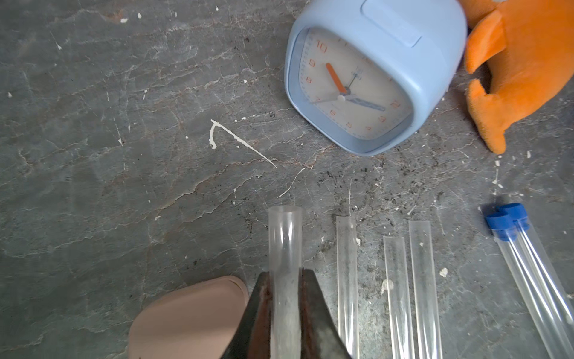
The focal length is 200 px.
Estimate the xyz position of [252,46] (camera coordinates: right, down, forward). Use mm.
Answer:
(-34, -113, 194)

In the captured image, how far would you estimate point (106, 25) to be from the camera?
0.188m

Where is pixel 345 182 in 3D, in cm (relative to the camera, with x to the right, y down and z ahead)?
(5.2, 0.9, 17.7)

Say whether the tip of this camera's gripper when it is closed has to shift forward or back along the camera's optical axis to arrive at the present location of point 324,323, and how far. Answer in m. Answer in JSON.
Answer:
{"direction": "back", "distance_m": 0.032}

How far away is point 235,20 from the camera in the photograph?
19.9 cm

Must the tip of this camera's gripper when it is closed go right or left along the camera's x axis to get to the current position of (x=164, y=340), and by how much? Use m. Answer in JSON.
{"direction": "left", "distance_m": 0.073}

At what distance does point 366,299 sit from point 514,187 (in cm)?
17.5

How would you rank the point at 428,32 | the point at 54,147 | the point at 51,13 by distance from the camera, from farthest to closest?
1. the point at 51,13
2. the point at 54,147
3. the point at 428,32

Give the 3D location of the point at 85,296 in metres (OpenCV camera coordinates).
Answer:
(-0.146, 0.086, 0.146)

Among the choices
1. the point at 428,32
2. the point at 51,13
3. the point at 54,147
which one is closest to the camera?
the point at 428,32

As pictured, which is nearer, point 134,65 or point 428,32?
point 428,32

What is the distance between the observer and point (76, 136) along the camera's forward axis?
167 millimetres

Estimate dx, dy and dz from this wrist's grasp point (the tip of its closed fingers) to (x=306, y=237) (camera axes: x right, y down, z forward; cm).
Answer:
(1.6, 0.1, 7.0)

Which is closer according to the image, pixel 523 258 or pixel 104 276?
pixel 104 276

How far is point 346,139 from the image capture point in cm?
17.0

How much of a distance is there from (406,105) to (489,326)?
0.189 meters

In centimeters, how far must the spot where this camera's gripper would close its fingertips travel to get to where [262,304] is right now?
2.6

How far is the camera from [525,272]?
0.170 m

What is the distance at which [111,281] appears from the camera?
0.488ft

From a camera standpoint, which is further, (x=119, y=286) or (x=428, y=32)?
(x=119, y=286)

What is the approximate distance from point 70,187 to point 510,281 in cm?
37.2

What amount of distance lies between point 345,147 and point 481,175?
0.451ft

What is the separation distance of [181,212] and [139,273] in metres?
0.050

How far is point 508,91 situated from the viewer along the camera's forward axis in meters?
0.178

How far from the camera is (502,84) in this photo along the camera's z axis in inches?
7.25

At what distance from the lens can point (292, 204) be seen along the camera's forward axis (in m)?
0.170

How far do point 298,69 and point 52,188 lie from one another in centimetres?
21.0
